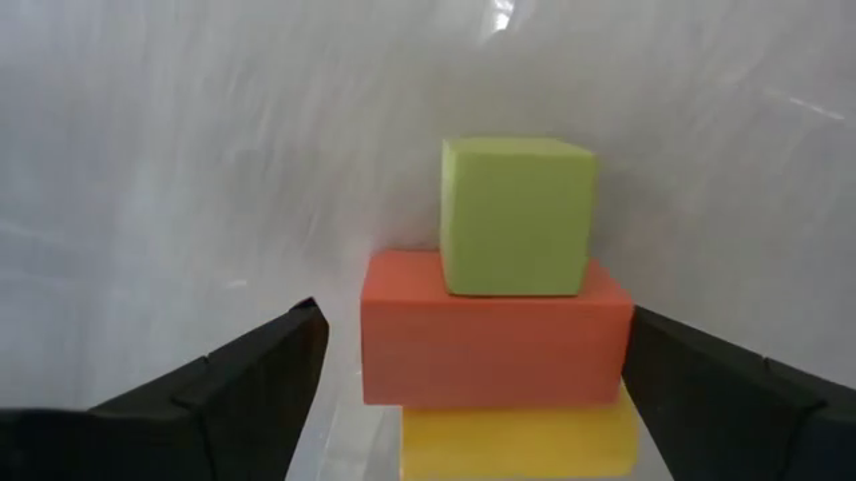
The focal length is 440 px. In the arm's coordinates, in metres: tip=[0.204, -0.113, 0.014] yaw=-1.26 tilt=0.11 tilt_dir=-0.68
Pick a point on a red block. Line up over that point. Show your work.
Red block: at (495, 333)
Spot straight below the gripper: (472, 320)
Gap right in the image ~ 0.002 m
Gap up in the image ~ 0.004 m
Image right, in the arm's axes = (cos(yaw), sin(yaw)) = (cos(-1.26), sin(-1.26)) = (0.306, -0.952)
Image up, in the arm's axes = (-sin(yaw), cos(yaw)) = (0.952, 0.306)
Move = gap right * image right + gap up * image up = 0.002 * (0.306, -0.952) + 0.004 * (0.952, 0.306) = (0.004, -0.001) m
Target = tip + move = (0.204, -0.113) + (0.004, -0.001) = (0.208, -0.114) m
Distance to move = sqrt(0.004**2 + (-0.001)**2) = 0.004 m
Lined up before the move (within 0.02 m)? 0.004 < 0.02, so yes
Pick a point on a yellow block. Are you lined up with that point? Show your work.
Yellow block: at (515, 441)
Spot straight below the gripper: (472, 320)
Gap right in the image ~ 0.008 m
Gap up in the image ~ -0.023 m
Image right, in the arm's axes = (cos(yaw), sin(yaw)) = (cos(-1.26), sin(-1.26)) = (0.306, -0.952)
Image up, in the arm's axes = (-sin(yaw), cos(yaw)) = (0.952, 0.306)
Move = gap right * image right + gap up * image up = 0.008 * (0.306, -0.952) + (-0.023) * (0.952, 0.306) = (-0.019, -0.015) m
Target = tip + move = (0.204, -0.113) + (-0.019, -0.015) = (0.185, -0.128) m
Distance to move = sqrt((-0.019)**2 + (-0.015)**2) = 0.024 m
Lined up (within 0.02 m)? 0.024 >= 0.02, so no
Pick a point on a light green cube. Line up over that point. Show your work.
Light green cube: at (516, 213)
Spot straight below the gripper: (472, 320)
Gap right in the image ~ 0.006 m
Gap up in the image ~ 0.031 m
Image right, in the arm's axes = (cos(yaw), sin(yaw)) = (cos(-1.26), sin(-1.26)) = (0.306, -0.952)
Image up, in the arm's axes = (-sin(yaw), cos(yaw)) = (0.952, 0.306)
Move = gap right * image right + gap up * image up = 0.006 * (0.306, -0.952) + 0.031 * (0.952, 0.306) = (0.031, 0.004) m
Target = tip + move = (0.204, -0.113) + (0.031, 0.004) = (0.235, -0.109) m
Distance to move = sqrt(0.031**2 + 0.004**2) = 0.031 m
Lined up before the move (within 0.02 m)? 0.031 >= 0.02, so no
